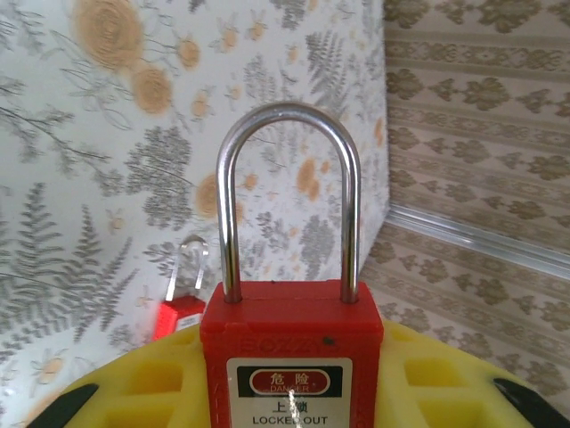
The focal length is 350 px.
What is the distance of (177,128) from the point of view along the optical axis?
0.251 m

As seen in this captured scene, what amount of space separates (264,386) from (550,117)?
66.2cm

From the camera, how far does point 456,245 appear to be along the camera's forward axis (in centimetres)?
90.1

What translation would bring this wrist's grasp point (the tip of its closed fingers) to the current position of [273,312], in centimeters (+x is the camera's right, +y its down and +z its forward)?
(-0.5, -1.3, -1.8)

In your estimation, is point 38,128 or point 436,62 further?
point 436,62

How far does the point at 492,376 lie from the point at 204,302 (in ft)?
0.915

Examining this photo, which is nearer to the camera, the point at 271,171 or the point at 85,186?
the point at 85,186

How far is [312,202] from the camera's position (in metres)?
0.495

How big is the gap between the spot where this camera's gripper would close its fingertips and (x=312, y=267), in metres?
0.484

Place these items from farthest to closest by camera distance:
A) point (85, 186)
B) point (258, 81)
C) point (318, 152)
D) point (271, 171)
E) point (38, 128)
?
point (318, 152), point (271, 171), point (258, 81), point (85, 186), point (38, 128)

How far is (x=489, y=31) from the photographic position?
48.7 centimetres

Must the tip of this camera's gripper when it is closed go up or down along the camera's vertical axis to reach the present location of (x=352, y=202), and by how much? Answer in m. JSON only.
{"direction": "up", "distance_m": 0.037}

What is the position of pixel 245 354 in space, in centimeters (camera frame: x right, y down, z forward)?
(-0.9, 2.9, 7.1)

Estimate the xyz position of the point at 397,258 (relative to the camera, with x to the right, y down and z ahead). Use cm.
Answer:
(29.3, 11.6, 92.6)

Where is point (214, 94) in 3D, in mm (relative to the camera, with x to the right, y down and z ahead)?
(-58, -94, 271)

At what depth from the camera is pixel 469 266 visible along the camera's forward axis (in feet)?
2.840

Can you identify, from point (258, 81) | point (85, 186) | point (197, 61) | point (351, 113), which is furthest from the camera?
point (351, 113)

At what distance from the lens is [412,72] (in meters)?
0.599

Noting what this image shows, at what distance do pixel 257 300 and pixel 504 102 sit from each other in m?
0.636

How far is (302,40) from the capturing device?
35.1 centimetres

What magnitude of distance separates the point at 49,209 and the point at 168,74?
0.113 meters

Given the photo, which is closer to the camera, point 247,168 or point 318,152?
point 247,168

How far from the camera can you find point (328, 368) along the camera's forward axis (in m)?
0.072

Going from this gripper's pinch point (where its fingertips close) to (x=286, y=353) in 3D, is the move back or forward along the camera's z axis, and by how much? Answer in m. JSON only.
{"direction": "back", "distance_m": 0.023}

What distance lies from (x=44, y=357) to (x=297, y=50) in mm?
332

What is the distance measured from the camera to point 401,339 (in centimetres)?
8.0

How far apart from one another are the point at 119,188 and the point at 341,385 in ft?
0.663
